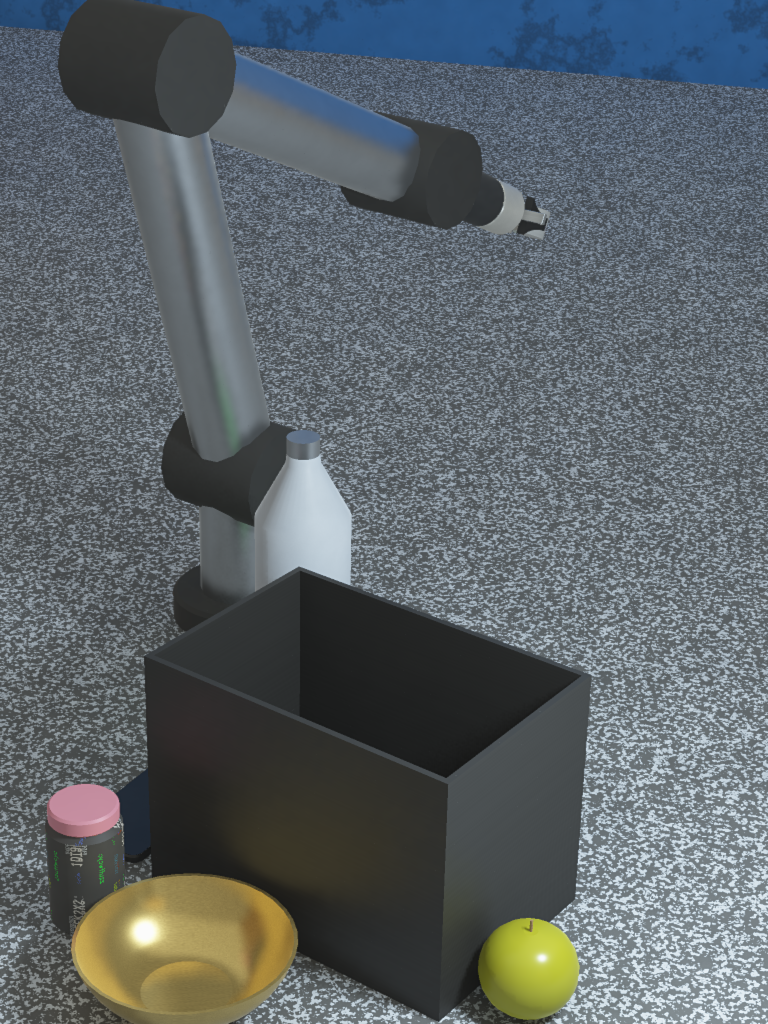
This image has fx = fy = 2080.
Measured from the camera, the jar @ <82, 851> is 1.66 metres away.
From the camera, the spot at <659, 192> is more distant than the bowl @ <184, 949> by 1.88 metres.
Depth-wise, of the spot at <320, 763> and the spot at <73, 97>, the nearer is the spot at <320, 763>.
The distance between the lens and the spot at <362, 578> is 2.28 metres.
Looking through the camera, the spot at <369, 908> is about 1.62 metres away.
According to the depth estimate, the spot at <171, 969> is 1.66 metres from the camera.
